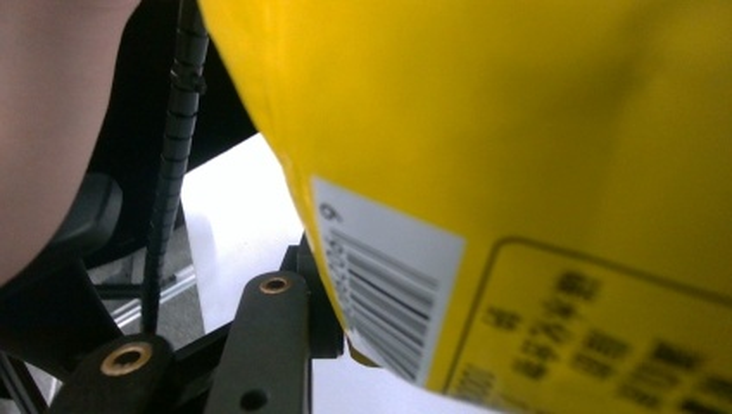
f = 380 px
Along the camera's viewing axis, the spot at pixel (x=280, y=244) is 11.6 in out.
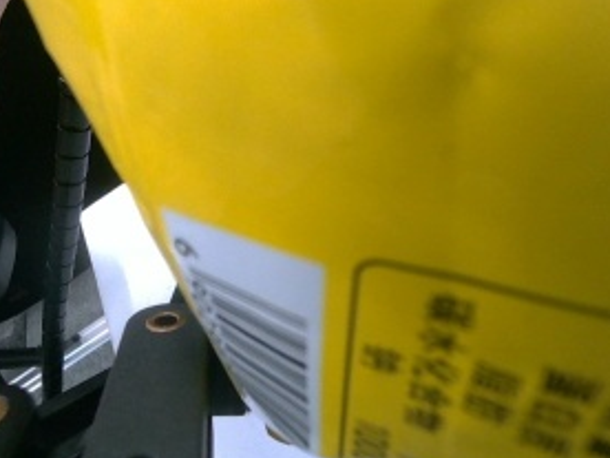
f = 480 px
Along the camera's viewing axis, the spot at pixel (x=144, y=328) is 3.6 in out.
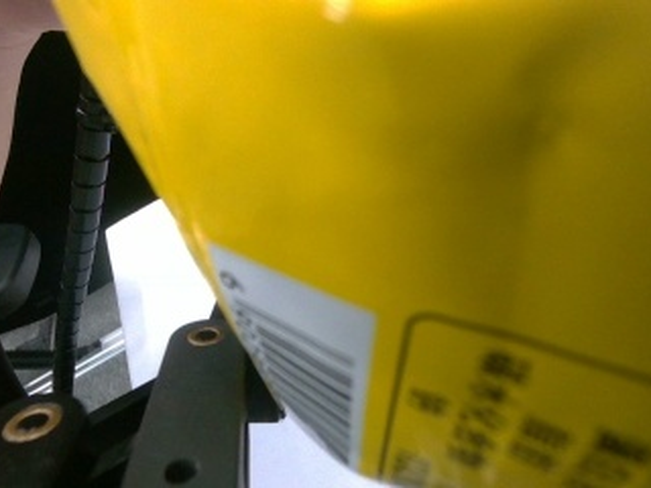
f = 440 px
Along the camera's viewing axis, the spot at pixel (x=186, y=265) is 13.2 in out.
